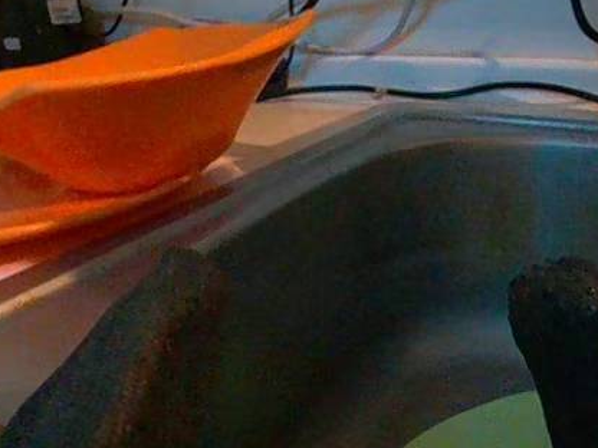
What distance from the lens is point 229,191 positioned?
31.4cm

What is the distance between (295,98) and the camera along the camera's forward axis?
22.18 inches

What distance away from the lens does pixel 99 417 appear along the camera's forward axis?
0.203 ft

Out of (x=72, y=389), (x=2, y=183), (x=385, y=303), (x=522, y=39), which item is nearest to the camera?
(x=72, y=389)

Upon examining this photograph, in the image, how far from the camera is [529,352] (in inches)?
3.79

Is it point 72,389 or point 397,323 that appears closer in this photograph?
point 72,389

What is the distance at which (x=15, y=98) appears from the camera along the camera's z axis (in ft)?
0.734

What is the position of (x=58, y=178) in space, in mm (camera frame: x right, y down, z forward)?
(-118, -22, 289)

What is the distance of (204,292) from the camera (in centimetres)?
8.9

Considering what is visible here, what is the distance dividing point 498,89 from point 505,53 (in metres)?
0.032

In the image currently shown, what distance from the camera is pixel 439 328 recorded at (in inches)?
16.94

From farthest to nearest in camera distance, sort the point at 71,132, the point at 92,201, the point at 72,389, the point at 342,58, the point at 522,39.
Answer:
the point at 342,58, the point at 522,39, the point at 92,201, the point at 71,132, the point at 72,389

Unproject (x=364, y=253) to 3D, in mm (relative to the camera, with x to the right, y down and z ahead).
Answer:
(43, 20, 383)

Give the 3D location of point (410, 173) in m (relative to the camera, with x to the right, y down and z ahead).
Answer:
(0.079, -0.037, 0.411)

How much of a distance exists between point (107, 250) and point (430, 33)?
389 mm

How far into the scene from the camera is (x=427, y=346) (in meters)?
0.423

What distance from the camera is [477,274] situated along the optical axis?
1.431 feet

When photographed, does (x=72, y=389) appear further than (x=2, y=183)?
No

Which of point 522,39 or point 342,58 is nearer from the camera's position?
point 522,39

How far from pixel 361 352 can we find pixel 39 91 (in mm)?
260

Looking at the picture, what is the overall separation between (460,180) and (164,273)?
14.27 inches

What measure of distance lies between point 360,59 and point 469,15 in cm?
11.1

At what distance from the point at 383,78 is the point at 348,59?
4.2 centimetres
